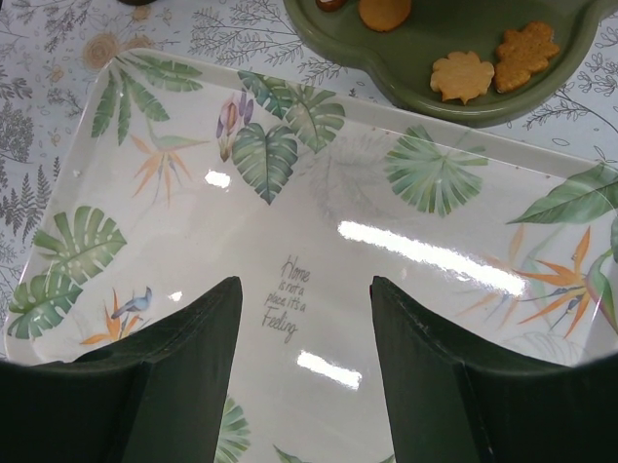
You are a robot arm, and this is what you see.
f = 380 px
* **depth reading for the spot at column 350, row 386 (millimeters):** 276
* **the spot at column 472, row 295 depth estimate (millimeters):** 267
* **the spot at column 94, row 323 depth (millimeters):** 329
* **depth margin the spot at column 111, row 98 over the spot at column 434, row 263 (millimeters):** 78
* **true distance the spot at column 434, row 263 to the spot at column 472, row 295 (millimeters):** 34
* **line length the spot at column 350, row 386 to the spot at column 434, row 423 (millimeters):** 214
